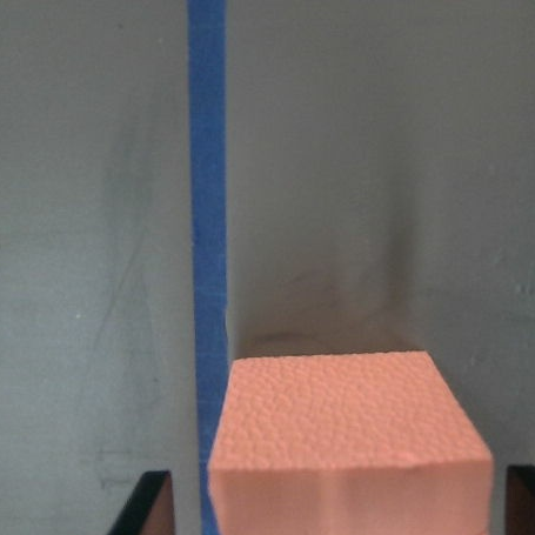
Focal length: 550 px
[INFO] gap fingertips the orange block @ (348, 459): 5.0 cm
